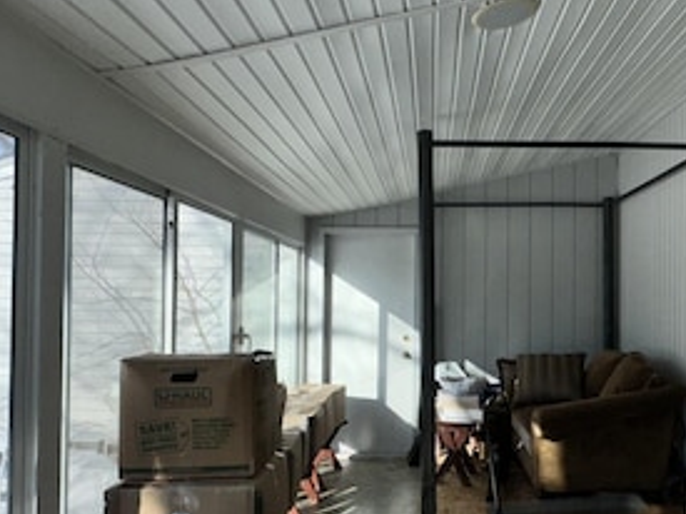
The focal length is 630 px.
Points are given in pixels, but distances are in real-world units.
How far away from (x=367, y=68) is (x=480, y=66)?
1.88 ft

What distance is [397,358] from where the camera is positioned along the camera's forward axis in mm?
5924

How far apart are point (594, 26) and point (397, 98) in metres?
1.00

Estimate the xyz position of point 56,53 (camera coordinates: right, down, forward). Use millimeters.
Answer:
(-907, -654, 2263)

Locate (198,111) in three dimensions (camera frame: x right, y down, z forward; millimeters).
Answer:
(-612, -642, 2987)

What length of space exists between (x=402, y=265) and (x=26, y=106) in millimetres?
4245

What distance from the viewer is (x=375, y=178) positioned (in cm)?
494

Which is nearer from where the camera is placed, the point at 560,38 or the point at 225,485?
the point at 225,485

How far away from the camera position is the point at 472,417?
13.9 feet

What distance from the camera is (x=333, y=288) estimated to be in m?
6.11

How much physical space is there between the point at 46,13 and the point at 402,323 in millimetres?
4407

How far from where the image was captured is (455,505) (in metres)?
3.91

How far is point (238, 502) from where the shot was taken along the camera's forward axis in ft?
7.22

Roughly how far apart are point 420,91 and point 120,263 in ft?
5.28

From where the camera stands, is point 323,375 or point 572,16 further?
point 323,375

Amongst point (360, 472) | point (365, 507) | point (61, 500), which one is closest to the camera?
point (61, 500)

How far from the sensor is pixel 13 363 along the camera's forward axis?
2.09 meters

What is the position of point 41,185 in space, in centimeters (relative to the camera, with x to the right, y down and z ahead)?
(-92, -21, 216)

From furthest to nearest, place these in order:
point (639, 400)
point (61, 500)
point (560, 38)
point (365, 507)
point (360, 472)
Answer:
point (360, 472) → point (365, 507) → point (639, 400) → point (560, 38) → point (61, 500)

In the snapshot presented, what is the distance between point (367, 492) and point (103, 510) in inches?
107

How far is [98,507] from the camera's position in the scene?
2.58 meters

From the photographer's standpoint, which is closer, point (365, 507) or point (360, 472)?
point (365, 507)

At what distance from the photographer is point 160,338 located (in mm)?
3061
